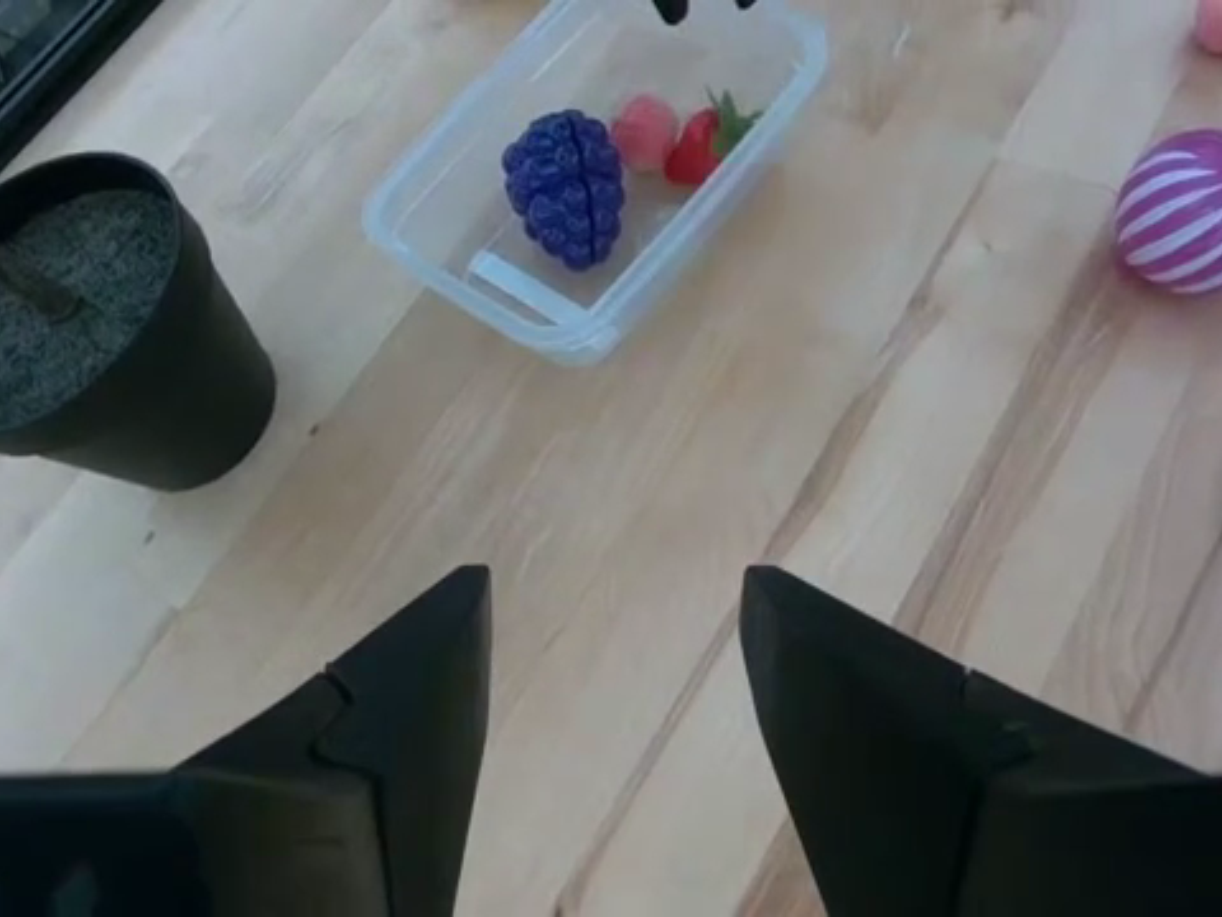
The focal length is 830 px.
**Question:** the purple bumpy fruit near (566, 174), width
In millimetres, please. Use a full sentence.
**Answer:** Measured across, the purple bumpy fruit near (566, 174) comes to 46 millimetres.

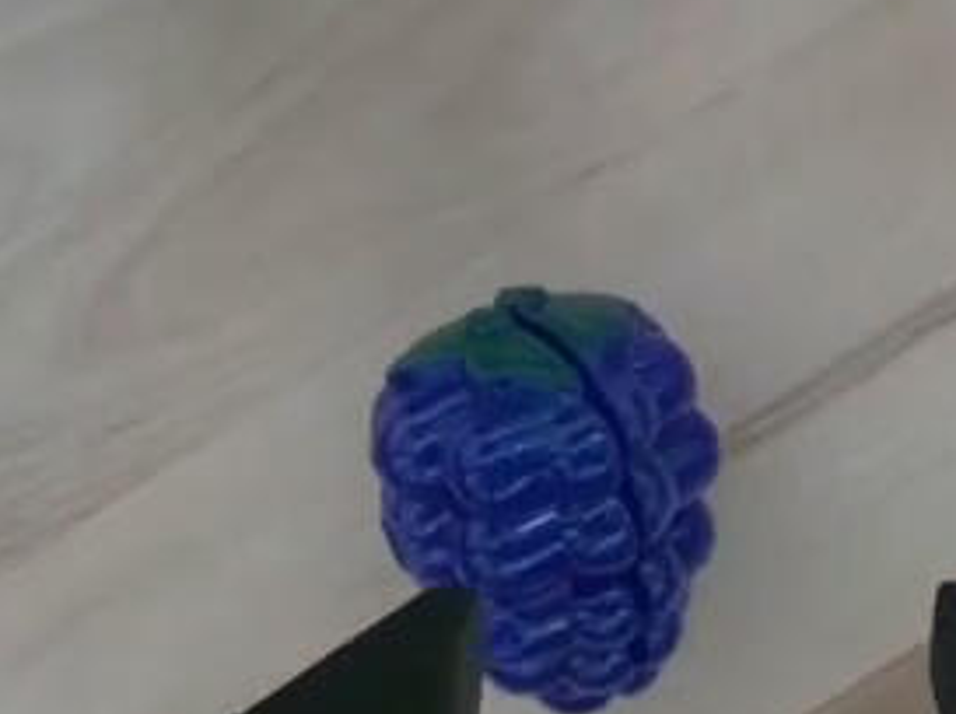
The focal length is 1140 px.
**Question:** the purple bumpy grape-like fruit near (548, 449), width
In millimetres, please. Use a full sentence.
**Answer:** Measured across, the purple bumpy grape-like fruit near (548, 449) comes to 44 millimetres.

